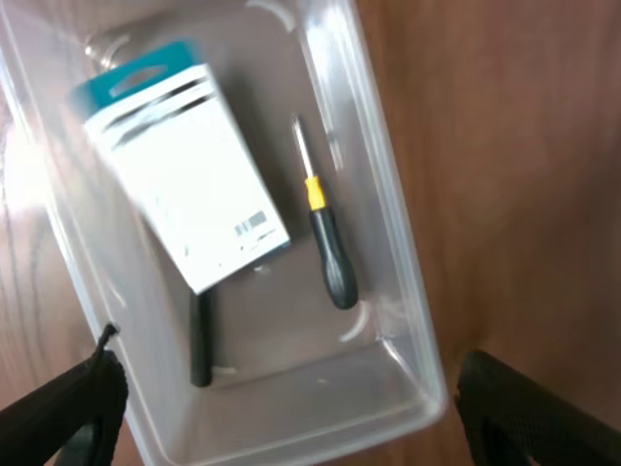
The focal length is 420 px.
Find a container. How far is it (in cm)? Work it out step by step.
Position in the image: (327, 386)
Endpoints: (63, 252), (394, 168)
Apparent size = sqrt((394 - 63)**2 + (252 - 168)**2) = 341 px
True size ~ 26.9 cm
Depth = focal length * true size / apparent size = 420 * 26.9 / 341 = 33.1 cm
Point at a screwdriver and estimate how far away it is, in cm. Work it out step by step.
Position in the image: (337, 267)
Endpoints: (293, 117), (348, 308)
Apparent size = sqrt((348 - 293)**2 + (308 - 117)**2) = 199 px
True size ~ 15.5 cm
Depth = focal length * true size / apparent size = 420 * 15.5 / 199 = 32.7 cm
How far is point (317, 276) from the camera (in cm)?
34.0
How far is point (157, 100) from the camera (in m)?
0.273
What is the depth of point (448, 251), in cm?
34.1
